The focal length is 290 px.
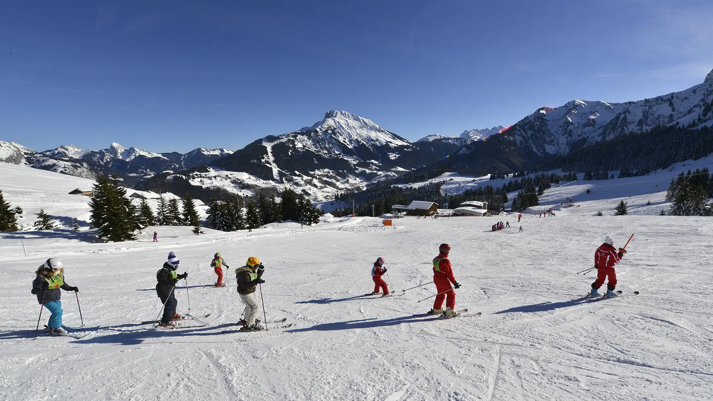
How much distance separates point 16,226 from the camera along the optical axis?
37.6 metres

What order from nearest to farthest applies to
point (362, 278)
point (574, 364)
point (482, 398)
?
point (482, 398), point (574, 364), point (362, 278)

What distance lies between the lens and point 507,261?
16266mm

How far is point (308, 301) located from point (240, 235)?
27.2 meters

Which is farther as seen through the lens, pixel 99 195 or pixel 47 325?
pixel 99 195

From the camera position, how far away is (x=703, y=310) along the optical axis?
764 cm

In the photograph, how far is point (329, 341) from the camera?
6523 mm

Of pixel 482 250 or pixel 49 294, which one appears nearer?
pixel 49 294

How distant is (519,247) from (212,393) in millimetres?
21273

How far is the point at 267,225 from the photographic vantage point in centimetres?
5259

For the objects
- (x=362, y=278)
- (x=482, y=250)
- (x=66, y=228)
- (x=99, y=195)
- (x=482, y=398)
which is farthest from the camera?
(x=66, y=228)

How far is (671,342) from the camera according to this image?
6.01 m

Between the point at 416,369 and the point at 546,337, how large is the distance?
330 cm

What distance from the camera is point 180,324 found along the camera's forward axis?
7594 mm

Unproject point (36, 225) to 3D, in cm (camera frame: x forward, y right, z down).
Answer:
(4519, -4986, 384)

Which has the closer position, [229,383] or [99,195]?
[229,383]

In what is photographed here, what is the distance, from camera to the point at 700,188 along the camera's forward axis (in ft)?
158

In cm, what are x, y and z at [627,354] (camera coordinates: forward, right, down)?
(559, 523, 298)

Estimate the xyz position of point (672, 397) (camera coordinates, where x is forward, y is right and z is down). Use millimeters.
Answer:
(4316, 4703, 2943)

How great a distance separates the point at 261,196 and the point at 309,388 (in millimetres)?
61137

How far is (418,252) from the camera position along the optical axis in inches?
832

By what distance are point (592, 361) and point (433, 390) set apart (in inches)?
128

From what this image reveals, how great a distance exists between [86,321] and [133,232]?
30912 millimetres
